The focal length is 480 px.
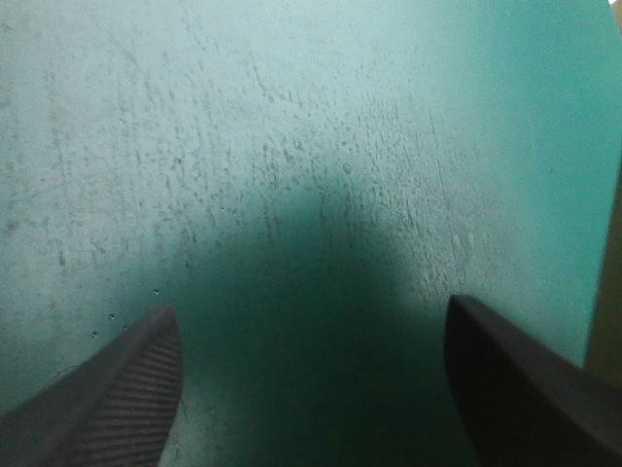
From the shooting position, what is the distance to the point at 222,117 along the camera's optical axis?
0.371 m

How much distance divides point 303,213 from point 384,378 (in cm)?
14.7

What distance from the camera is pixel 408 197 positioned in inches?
17.86

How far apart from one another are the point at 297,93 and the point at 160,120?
0.125 meters

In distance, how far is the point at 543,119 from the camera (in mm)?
608

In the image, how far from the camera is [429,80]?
20.13 inches

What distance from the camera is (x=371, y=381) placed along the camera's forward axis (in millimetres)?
379

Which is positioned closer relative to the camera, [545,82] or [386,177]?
[386,177]

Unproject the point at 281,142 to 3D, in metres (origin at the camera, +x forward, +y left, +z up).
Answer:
(0.394, 0.021, 0.055)

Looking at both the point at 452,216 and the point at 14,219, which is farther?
the point at 452,216

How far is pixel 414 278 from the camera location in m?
0.431

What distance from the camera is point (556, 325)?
0.516 metres

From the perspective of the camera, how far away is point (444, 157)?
495mm

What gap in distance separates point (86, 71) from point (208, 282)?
164 millimetres

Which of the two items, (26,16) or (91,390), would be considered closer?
(91,390)

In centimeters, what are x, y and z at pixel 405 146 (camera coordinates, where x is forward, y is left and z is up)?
(46.9, -9.6, 6.2)

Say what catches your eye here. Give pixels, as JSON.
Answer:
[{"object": "brown strip", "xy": [612, 293]}]

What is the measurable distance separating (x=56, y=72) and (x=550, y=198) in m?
0.521
